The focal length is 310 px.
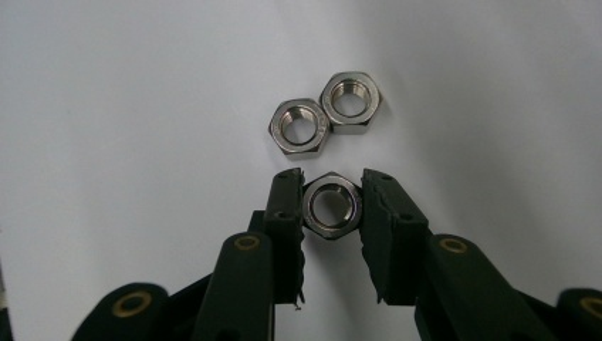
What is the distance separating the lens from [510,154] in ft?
0.378

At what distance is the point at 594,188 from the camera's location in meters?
0.110

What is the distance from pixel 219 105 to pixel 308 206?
67mm

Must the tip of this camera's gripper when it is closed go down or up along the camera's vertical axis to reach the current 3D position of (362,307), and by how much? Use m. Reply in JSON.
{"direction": "down", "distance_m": 0.043}

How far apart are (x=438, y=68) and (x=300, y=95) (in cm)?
5.7

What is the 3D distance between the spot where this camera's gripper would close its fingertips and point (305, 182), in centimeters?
1.1

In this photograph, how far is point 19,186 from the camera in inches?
5.35

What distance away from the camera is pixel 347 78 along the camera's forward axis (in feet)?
0.385

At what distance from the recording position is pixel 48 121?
0.140 meters

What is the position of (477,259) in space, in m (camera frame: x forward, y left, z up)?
(0.061, -0.035, -0.018)

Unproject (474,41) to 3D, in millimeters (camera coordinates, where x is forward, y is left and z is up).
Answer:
(124, -70, 52)

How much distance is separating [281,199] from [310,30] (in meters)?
0.087

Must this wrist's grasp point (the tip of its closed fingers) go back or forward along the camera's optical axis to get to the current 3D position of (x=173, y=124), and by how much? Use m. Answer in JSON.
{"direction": "forward", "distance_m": 0.020}

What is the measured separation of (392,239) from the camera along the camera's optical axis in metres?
0.068

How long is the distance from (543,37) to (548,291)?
0.096 metres

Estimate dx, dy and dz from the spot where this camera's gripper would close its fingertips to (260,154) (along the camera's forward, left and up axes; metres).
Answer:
(0.013, 0.025, 0.013)

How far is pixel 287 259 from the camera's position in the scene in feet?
0.237

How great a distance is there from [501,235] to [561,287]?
0.99 inches

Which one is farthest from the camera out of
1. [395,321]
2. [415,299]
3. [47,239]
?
[47,239]

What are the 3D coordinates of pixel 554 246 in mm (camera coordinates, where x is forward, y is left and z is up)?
(108, -90, -27)

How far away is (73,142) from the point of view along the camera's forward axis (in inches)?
5.38

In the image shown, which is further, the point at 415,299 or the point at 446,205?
the point at 446,205

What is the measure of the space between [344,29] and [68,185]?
0.137m

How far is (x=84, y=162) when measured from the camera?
0.134m

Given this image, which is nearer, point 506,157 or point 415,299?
point 415,299

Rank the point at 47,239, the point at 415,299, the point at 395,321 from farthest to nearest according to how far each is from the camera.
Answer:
1. the point at 47,239
2. the point at 395,321
3. the point at 415,299
